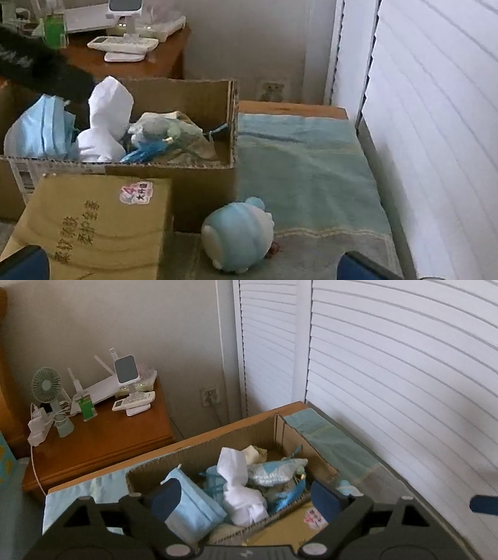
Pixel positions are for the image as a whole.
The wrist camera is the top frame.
From this photo, how wide is the blue plush toy located at (240, 235) (mm)? Roughly is fine. Leave out the unit.
51

Which of the open cardboard box located at (202, 189) and the yellow tissue box located at (101, 246) is the camera farther from?
open cardboard box

